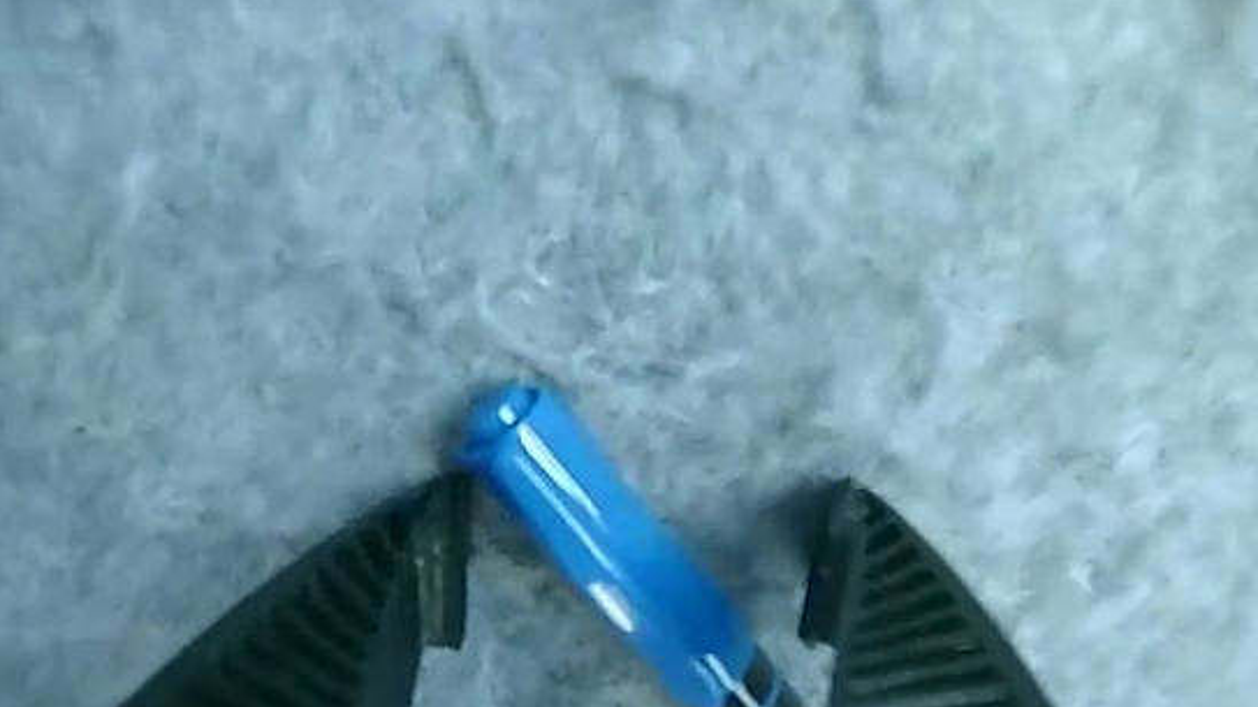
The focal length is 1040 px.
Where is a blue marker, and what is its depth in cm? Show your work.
Pixel: (529, 448)
Opposite edges: (618, 626), (692, 559)
Size in pixels = √((692 − 618)² + (626 − 559)²) = 100 px
Actual size ≈ 1.1 cm
Distance = focal length × actual size / size in pixels = 1040 × 1.1 / 100 = 11.4 cm
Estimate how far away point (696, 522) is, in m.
0.12
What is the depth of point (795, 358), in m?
0.12
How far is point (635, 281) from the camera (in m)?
0.11
